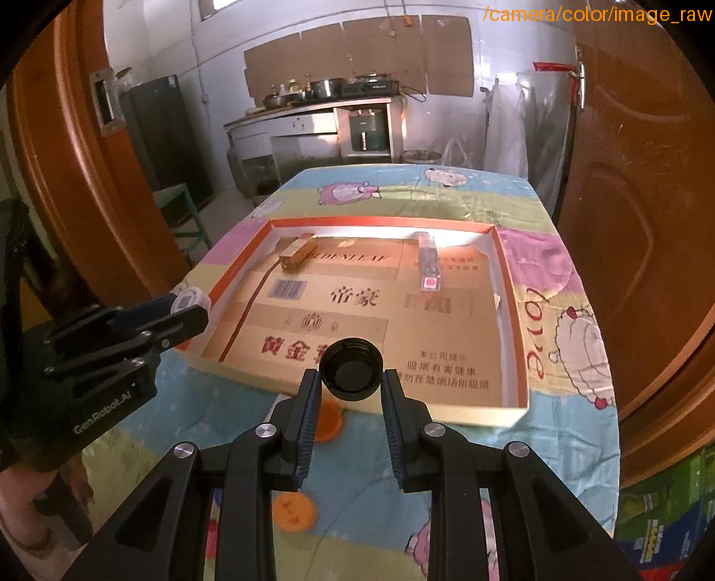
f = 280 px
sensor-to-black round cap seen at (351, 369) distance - 12.6 centimetres
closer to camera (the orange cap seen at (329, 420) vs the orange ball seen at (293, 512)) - The orange ball
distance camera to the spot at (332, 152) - 175.8 centimetres
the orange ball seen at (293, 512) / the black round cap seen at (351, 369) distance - 11.0 centimetres
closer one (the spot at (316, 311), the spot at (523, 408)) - The spot at (523, 408)
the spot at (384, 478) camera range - 15.3 centimetres
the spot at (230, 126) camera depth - 160.1 centimetres
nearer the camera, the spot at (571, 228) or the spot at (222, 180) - The spot at (571, 228)
